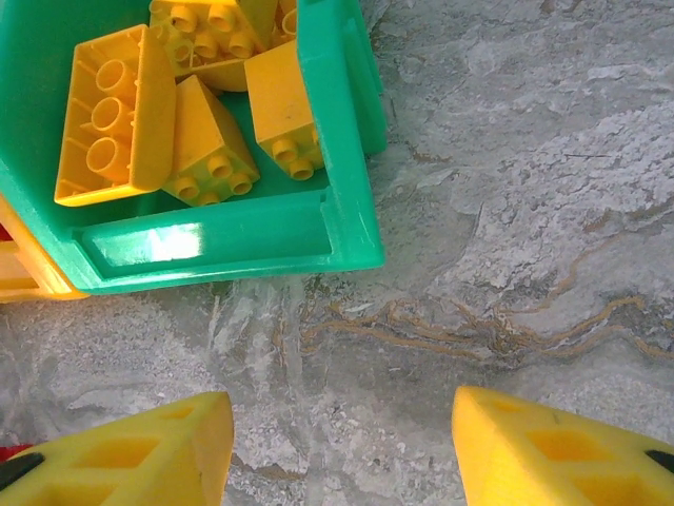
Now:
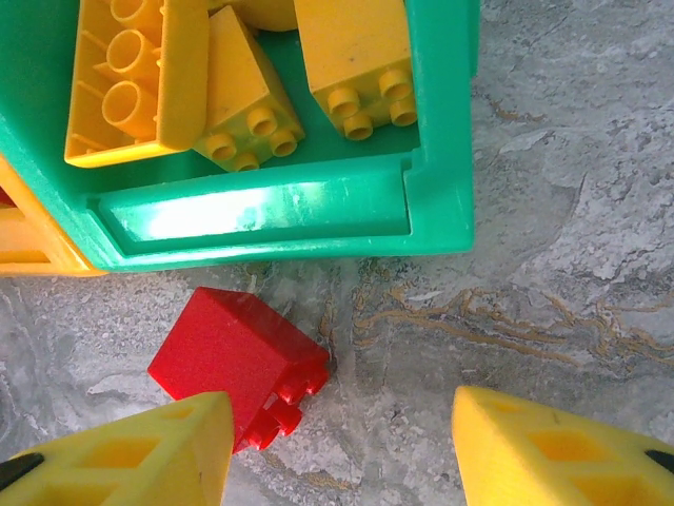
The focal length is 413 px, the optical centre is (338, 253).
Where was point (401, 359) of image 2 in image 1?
[340, 363]
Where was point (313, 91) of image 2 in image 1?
[259, 142]
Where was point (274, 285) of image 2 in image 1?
[234, 303]
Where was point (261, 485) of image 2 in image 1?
hidden
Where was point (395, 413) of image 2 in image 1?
[335, 409]
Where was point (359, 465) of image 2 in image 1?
[305, 456]
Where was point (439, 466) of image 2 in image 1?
[372, 453]
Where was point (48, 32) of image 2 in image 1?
[46, 99]
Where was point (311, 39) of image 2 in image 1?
[257, 101]
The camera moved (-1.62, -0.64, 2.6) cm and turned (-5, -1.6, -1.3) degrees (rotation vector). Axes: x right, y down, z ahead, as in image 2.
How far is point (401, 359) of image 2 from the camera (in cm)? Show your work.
In image 1: (340, 363)
Lens distortion: small
Without the rotation = (340, 363) rotated by (5, 1.6, 1.3) degrees = (349, 325)
Shift in x = 349 - 401 = -52 px
Pixels from centre = 349 - 338 = 11 px
Depth = (focal length · move right - pixels from centre · move ahead) / shift = (413 · (-1.62) - 11 · 2.6) / (-52) = (-669.06 - 28.6) / (-52) = -697.66 / (-52) = 13.4 cm
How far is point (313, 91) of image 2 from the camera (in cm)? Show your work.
In image 1: (259, 142)
Lens distortion: small
Without the rotation = (259, 142) rotated by (5, 1.6, 1.3) degrees = (272, 101)
Shift in x = 272 - 313 = -41 px
Pixels from centre = 272 - 338 = -66 px
Depth = (focal length · move right - pixels from centre · move ahead) / shift = (413 · (-1.62) - (-66) · 2.6) / (-41) = (-669.06 - (-171.6)) / (-41) = -497.46 / (-41) = 12.1 cm
